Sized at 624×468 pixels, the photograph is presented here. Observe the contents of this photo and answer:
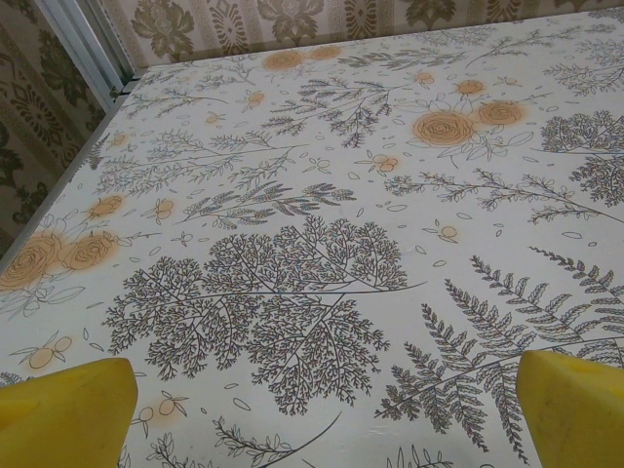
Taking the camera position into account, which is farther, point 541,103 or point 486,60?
point 486,60

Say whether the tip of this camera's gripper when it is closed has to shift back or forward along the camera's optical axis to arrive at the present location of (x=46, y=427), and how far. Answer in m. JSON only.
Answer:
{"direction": "back", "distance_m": 0.027}

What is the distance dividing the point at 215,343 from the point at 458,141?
19.2 centimetres

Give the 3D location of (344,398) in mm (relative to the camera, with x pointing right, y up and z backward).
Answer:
(12, -67, -154)

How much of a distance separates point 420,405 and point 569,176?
15.7cm

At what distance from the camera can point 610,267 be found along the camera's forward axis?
174 millimetres

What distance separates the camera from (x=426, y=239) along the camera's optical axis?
0.655 ft

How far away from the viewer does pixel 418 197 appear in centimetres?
22.0

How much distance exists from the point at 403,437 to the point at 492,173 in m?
0.157

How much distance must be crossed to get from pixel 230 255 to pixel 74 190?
0.150 m

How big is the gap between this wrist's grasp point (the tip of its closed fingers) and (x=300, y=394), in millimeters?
72

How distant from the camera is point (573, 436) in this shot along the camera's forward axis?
74 mm

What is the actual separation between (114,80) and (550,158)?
1.432 ft

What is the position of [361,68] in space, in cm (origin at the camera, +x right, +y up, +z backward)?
(4.0, 14.4, -32.9)

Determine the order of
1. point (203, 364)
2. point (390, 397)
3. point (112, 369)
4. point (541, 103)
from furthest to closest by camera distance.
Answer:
point (541, 103) > point (203, 364) > point (390, 397) > point (112, 369)

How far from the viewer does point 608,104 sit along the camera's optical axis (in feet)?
0.818

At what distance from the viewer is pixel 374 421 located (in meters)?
0.147

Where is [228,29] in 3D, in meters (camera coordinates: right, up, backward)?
(-0.094, 0.223, -0.410)

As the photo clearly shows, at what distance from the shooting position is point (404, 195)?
0.731ft

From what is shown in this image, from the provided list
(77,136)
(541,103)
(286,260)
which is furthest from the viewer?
(77,136)

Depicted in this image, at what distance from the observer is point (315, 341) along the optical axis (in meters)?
0.172

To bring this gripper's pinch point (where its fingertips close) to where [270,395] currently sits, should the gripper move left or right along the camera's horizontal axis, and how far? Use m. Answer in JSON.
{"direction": "left", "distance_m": 0.021}

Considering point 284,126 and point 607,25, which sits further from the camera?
point 607,25

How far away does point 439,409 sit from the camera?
146 mm

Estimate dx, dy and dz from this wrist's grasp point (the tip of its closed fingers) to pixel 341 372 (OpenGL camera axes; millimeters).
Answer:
(9, -24, -67)

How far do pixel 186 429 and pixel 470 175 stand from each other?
0.650 ft
